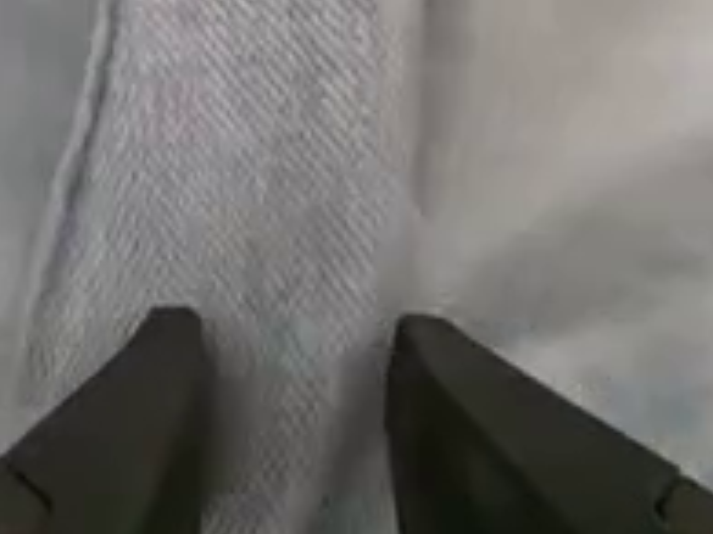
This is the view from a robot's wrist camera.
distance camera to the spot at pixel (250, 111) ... 5 in
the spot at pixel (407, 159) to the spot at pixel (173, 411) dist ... 2 in
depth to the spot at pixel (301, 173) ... 5 in
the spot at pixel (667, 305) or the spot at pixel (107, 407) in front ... The spot at pixel (107, 407)
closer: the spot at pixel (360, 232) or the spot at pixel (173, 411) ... The spot at pixel (173, 411)
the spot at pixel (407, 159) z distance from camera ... 5 in
